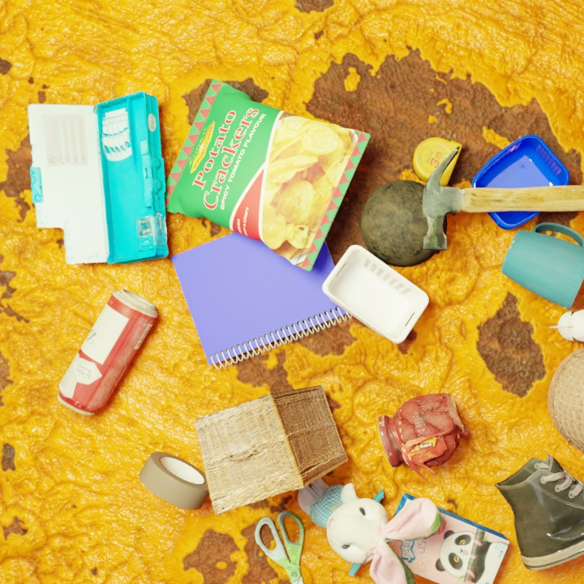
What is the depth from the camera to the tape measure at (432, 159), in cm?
102.5
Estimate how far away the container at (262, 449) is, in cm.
93.2
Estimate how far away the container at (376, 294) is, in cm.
99.6
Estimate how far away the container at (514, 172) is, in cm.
100.4
